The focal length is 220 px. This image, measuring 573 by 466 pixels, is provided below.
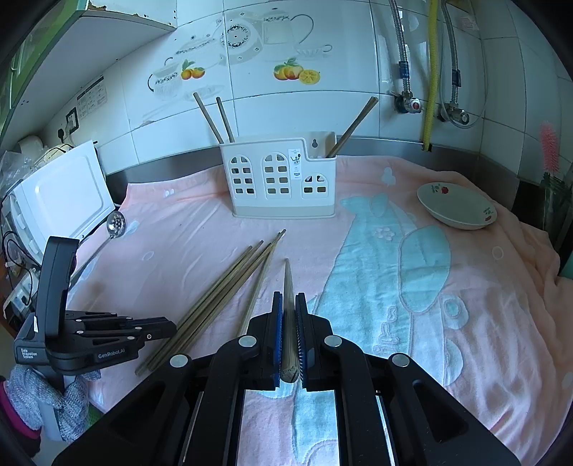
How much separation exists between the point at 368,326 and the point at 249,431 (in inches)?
6.06

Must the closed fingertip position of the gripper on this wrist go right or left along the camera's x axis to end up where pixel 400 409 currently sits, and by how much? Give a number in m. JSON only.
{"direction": "right", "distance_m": 0.032}

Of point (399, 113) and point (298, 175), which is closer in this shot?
point (298, 175)

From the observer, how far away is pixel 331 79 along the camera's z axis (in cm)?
37.3

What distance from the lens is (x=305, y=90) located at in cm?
39.4

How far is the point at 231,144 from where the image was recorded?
32.6 centimetres

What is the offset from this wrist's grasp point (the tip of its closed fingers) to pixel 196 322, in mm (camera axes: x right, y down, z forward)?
(-103, 53, 98)

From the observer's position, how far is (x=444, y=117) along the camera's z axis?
0.358 m

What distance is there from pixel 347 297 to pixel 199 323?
172 millimetres

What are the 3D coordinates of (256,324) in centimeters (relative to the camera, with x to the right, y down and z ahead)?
(-1.2, 3.5, 9.0)

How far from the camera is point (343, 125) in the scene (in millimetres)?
435

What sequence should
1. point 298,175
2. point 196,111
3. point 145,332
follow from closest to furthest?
point 145,332 → point 298,175 → point 196,111

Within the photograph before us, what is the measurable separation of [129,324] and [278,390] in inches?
6.41

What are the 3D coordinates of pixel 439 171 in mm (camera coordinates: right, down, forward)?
(367, -173, 411)

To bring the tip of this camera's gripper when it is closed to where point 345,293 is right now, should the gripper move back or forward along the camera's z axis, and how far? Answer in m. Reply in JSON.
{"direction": "forward", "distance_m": 0.116}

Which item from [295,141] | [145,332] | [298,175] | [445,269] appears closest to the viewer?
[145,332]

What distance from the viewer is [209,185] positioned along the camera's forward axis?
1.593 ft

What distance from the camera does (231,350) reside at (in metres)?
0.069

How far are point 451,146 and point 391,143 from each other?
190 mm

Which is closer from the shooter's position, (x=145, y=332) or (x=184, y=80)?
(x=145, y=332)

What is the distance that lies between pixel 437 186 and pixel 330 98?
0.314m

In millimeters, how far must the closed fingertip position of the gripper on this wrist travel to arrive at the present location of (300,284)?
137

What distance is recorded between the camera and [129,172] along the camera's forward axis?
520 mm

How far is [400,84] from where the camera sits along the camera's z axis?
1.145ft

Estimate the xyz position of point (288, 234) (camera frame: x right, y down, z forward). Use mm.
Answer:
(5, -14, 351)

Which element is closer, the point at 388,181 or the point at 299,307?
the point at 299,307

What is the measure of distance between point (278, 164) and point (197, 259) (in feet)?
0.641
